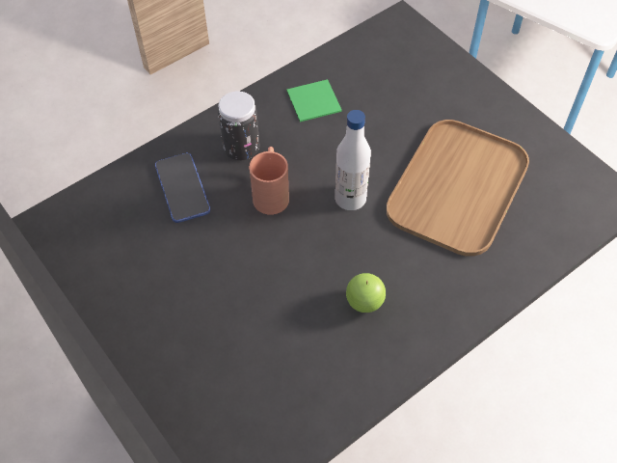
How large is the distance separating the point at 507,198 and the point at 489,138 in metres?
0.15

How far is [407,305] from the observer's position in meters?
1.42

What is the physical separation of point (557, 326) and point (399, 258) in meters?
1.07

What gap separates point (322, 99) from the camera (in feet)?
5.49

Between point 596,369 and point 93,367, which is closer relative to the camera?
point 93,367

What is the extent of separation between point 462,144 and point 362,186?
0.27 m

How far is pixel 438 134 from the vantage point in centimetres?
162.4

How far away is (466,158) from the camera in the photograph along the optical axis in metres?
1.59

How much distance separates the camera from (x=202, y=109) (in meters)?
2.81

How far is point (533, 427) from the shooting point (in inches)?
85.97

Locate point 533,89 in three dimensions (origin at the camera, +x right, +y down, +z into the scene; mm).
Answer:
(794, -502, 2859)

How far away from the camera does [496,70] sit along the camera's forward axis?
290.8 centimetres

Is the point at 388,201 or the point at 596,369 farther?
the point at 596,369

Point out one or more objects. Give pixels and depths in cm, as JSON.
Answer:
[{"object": "bottle", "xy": [353, 164], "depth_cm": 141.0}, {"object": "tray", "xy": [458, 187], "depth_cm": 155.1}]

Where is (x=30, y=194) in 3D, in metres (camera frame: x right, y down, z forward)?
(-0.898, -0.120, 2.616)

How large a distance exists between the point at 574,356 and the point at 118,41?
6.332 ft

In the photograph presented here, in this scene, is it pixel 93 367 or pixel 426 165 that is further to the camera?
pixel 426 165

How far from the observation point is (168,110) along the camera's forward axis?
9.222 ft
